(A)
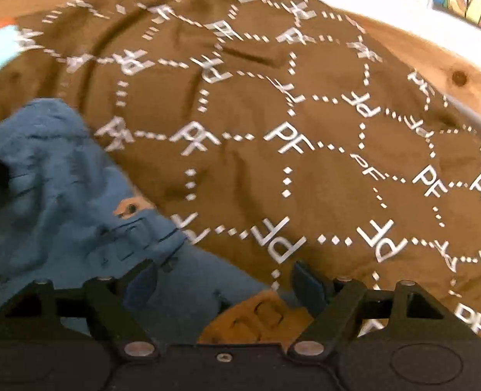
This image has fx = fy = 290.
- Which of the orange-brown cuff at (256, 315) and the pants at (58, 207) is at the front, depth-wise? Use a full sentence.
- Of the orange-brown cuff at (256, 315) and the pants at (58, 207), the lower depth value goes to the orange-brown cuff.
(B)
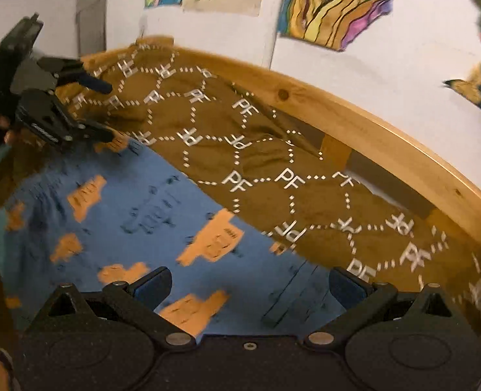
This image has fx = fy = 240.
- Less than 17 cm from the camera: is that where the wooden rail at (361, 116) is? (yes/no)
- No.
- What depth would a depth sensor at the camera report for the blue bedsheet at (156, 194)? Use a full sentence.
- The blue bedsheet at (156, 194) lies at roughly 29.0 cm from the camera.
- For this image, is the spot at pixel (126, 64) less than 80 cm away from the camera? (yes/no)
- Yes.
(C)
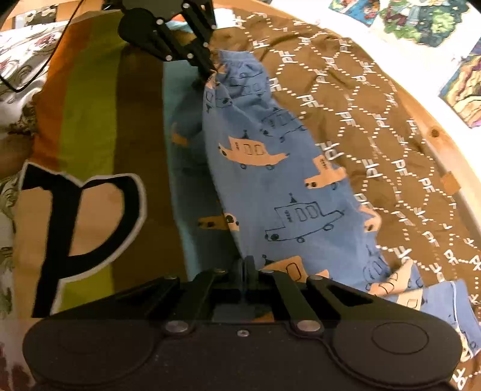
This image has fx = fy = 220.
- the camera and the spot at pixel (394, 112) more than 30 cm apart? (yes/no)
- Yes.
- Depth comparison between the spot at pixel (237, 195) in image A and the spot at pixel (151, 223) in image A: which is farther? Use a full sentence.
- Given the spot at pixel (237, 195) in image A and the spot at pixel (151, 223) in image A, the farther one from the lens is the spot at pixel (237, 195) in image A.
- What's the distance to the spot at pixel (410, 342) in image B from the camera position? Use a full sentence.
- The spot at pixel (410, 342) in image B sits 4.0 cm from the camera.
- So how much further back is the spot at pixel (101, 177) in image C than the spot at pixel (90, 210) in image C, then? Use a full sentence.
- The range offset of the spot at pixel (101, 177) in image C beyond the spot at pixel (90, 210) in image C is 2.8 cm.
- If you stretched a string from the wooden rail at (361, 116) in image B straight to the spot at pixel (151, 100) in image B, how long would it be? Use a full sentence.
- The wooden rail at (361, 116) in image B and the spot at pixel (151, 100) in image B sit about 33.2 cm from each other.
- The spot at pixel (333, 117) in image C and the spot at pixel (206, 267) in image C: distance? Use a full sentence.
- The spot at pixel (206, 267) in image C lies at a distance from the spot at pixel (333, 117) in image C of about 31.9 cm.
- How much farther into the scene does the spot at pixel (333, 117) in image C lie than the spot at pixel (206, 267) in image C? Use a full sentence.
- The range offset of the spot at pixel (333, 117) in image C beyond the spot at pixel (206, 267) in image C is 15.9 cm.
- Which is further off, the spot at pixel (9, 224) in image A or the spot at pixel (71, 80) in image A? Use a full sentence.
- Between the spot at pixel (9, 224) in image A and the spot at pixel (71, 80) in image A, the one lying at greater depth is the spot at pixel (71, 80) in image A.
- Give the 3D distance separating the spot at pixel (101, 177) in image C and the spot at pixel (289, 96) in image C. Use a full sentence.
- In the real scene, the spot at pixel (101, 177) in image C and the spot at pixel (289, 96) in image C are separated by 32.0 cm, point to point.
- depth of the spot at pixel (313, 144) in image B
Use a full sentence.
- The camera is separated from the spot at pixel (313, 144) in image B by 36.7 cm.
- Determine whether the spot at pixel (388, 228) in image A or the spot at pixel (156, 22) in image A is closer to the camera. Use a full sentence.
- Measured from the camera, the closer of the spot at pixel (388, 228) in image A and the spot at pixel (156, 22) in image A is the spot at pixel (388, 228) in image A.
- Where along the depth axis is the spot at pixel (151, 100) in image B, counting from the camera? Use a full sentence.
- The estimated depth of the spot at pixel (151, 100) in image B from the camera is 37.0 cm.
